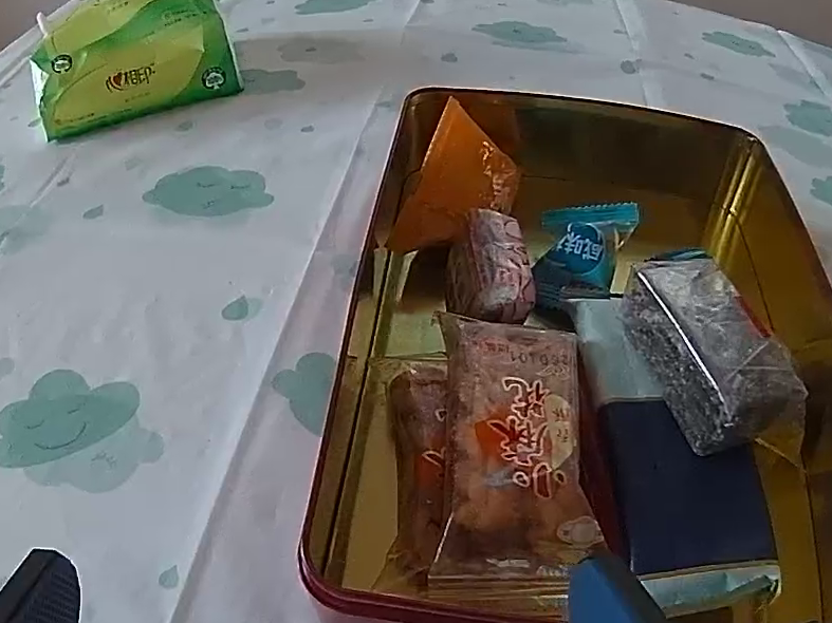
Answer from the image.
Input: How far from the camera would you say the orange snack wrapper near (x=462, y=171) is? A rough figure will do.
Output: 25 cm
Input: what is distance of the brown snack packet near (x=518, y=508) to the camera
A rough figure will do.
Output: 17 cm
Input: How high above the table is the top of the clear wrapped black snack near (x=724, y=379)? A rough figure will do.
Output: 6 cm
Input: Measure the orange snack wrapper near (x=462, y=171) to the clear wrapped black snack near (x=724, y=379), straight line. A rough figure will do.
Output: 14 cm
